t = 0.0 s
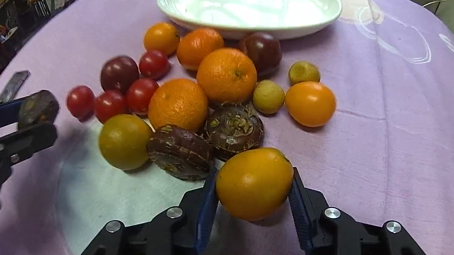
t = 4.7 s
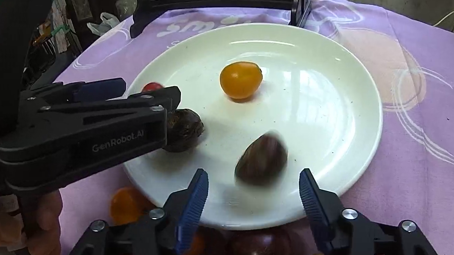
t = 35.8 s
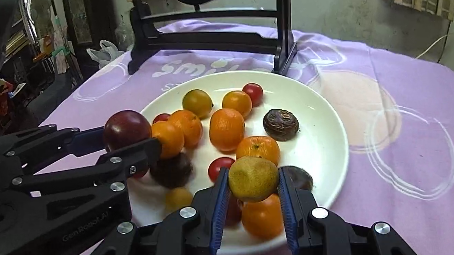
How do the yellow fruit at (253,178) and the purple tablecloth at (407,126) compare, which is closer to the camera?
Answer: The yellow fruit.
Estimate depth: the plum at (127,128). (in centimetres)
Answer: ~12.5 centimeters.
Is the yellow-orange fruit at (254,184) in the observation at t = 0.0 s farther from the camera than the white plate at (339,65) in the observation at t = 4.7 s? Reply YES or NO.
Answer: NO.
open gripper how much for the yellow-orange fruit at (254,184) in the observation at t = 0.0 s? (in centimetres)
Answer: ~4.1 centimeters.
